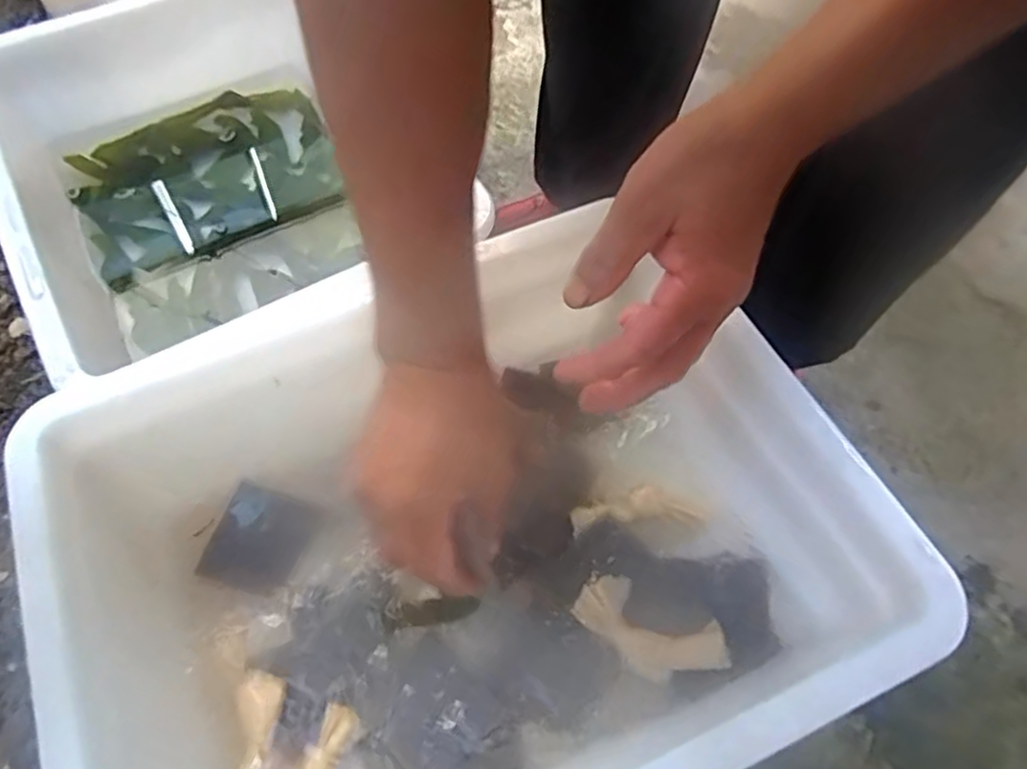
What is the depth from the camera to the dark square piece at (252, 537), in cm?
40.7
